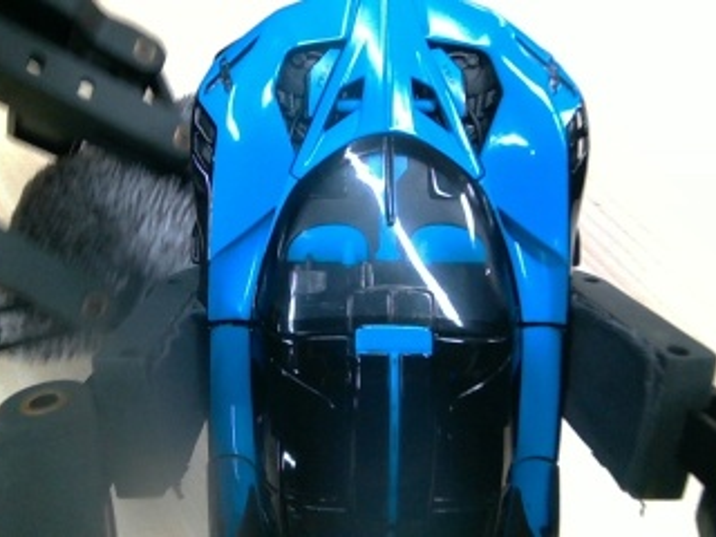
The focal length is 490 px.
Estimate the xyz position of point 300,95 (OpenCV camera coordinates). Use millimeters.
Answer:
(-9, -28, 77)

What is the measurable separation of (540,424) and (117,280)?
0.091 metres

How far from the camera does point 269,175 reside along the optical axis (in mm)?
76

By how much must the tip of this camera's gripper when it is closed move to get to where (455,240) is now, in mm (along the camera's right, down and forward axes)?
(12, -11, -37)

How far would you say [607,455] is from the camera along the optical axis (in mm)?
75

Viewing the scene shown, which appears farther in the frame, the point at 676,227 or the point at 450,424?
the point at 676,227

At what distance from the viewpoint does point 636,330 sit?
71 mm

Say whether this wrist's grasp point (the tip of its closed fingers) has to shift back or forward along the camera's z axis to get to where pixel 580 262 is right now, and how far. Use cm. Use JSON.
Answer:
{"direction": "forward", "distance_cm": 7.8}

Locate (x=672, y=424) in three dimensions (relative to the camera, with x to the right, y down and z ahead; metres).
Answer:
(0.042, 0.021, 0.067)

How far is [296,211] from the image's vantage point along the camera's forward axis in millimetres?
76

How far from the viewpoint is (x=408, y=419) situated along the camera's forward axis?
74 mm

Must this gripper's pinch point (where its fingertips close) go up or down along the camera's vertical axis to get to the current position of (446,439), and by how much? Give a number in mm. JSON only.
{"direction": "down", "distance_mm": 20}

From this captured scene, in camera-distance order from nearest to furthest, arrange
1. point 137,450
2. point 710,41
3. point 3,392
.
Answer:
1. point 137,450
2. point 3,392
3. point 710,41

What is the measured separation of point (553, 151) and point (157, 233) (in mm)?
89

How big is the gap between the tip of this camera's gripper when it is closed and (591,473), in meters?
0.112

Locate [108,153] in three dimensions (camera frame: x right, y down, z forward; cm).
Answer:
(-6.1, -2.8, 11.5)

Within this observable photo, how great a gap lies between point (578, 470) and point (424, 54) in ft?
0.491

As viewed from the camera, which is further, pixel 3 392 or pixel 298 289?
pixel 3 392

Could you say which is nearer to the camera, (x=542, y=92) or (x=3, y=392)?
(x=542, y=92)

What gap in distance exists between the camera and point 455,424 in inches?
2.96

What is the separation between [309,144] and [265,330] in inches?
1.18

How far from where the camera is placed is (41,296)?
3.57 inches

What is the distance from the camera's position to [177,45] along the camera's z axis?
229 millimetres

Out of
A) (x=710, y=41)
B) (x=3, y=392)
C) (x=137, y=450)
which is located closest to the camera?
(x=137, y=450)

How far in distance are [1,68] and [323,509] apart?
4.07 inches

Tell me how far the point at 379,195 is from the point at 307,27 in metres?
0.030

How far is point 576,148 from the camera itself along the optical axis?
7.9 cm
